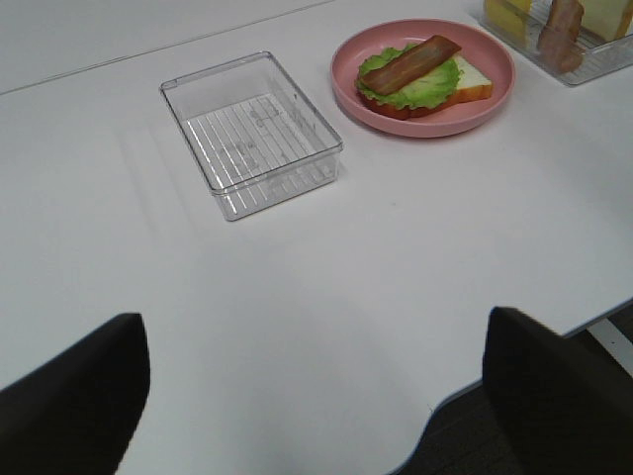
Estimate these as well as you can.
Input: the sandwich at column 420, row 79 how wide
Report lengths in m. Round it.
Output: 0.14 metres
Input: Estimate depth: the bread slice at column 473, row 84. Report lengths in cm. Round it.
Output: 55 centimetres
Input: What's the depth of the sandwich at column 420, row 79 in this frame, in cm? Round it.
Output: 55 centimetres
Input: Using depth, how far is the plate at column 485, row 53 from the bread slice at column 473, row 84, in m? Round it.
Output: 0.07 metres
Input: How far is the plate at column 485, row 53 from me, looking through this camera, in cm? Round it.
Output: 59 centimetres
